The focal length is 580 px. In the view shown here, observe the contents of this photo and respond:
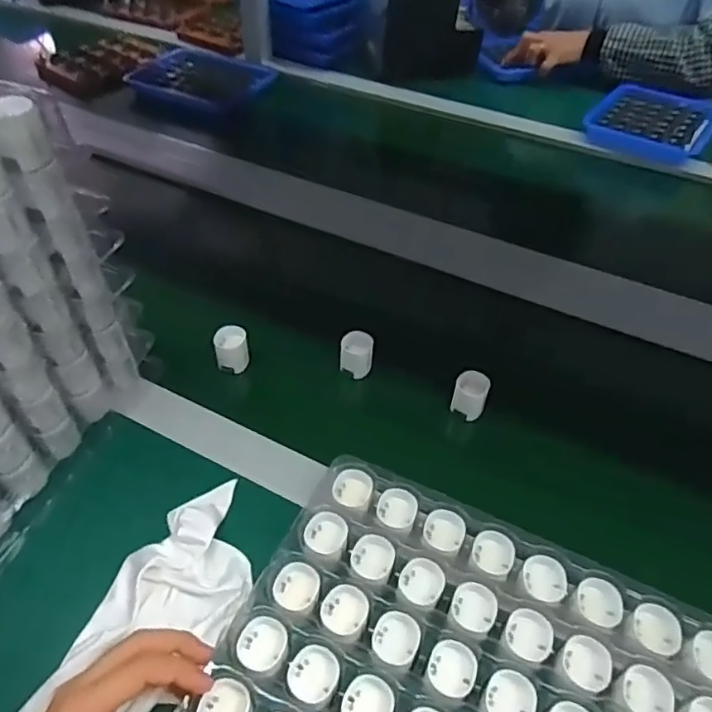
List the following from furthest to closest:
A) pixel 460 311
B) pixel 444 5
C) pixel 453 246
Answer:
pixel 444 5 → pixel 453 246 → pixel 460 311

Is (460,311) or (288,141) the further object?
(288,141)

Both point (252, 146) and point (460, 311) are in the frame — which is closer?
point (460, 311)

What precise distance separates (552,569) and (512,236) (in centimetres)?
71.6

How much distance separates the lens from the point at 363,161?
1014 mm

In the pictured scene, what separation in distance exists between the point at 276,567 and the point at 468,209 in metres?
0.794

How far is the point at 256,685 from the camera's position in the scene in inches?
13.09

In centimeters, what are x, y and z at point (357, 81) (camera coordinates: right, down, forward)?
(0.2, -48.1, 101.3)

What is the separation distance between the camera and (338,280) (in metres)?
0.544

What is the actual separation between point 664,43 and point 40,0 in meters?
1.222

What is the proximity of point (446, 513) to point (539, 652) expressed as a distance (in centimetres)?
10.2

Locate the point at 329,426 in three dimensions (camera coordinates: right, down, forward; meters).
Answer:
(-0.026, 0.068, 0.555)

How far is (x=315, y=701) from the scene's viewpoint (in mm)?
339

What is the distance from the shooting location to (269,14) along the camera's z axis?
1005 millimetres

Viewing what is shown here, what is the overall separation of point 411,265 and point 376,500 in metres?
0.226

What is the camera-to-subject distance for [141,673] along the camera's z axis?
31.3 cm

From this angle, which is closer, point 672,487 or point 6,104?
point 6,104

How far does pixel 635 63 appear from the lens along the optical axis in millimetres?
970

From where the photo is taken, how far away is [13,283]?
382 millimetres

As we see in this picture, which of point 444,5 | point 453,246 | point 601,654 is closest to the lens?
point 601,654

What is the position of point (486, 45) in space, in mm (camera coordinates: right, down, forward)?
(248, -590, 1099)

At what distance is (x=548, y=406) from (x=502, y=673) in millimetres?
331

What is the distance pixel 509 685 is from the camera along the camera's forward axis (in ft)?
1.134
